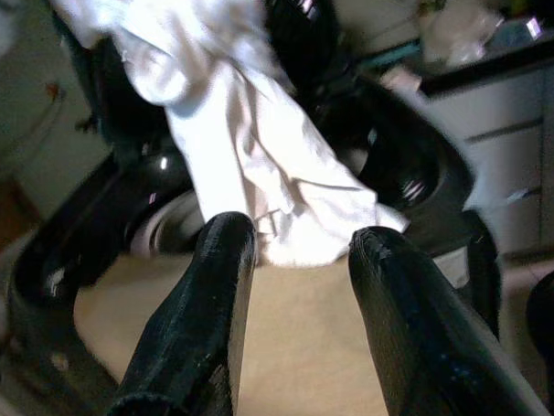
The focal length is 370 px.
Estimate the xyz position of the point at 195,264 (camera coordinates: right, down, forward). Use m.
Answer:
(-0.016, 0.011, 0.074)

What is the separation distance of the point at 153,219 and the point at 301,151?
0.483m

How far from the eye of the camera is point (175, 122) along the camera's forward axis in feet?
1.178

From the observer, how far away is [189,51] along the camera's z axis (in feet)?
1.049

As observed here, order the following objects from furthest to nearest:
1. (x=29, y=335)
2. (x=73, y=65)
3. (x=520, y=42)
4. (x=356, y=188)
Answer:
(x=520, y=42)
(x=73, y=65)
(x=29, y=335)
(x=356, y=188)

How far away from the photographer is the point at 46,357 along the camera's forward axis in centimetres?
46.2

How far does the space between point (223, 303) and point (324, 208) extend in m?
0.290

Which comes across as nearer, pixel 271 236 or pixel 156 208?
pixel 271 236

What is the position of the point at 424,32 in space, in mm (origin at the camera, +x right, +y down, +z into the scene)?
(426, -507, 1059)

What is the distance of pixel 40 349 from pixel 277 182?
374 millimetres

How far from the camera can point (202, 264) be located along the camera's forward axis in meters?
0.073

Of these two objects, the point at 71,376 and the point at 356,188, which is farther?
the point at 71,376

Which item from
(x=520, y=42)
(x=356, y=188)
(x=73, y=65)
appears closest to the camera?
(x=356, y=188)

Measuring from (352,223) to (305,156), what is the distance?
76mm

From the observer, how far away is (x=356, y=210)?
0.343 meters

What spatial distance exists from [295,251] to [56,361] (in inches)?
13.77

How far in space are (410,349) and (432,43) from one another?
1165 mm

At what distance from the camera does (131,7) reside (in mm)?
308

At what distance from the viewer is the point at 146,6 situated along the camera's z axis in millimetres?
307

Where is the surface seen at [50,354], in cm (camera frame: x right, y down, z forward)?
(-28.2, 18.2, 45.7)

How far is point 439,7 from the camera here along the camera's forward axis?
3.355 ft

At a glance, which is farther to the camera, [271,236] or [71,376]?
[71,376]

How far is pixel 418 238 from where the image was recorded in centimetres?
35.9
